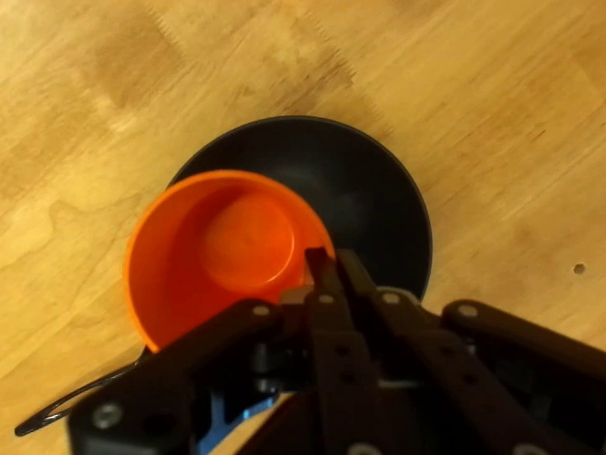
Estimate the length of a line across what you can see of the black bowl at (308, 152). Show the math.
Actual span ≈ 13.7 cm
Edges: (220, 136), (431, 238)
Apparent span = √((431 − 220)² + (238 − 136)²) = 234 px
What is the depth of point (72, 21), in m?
0.30
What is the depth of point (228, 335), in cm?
10.9
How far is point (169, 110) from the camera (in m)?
0.32
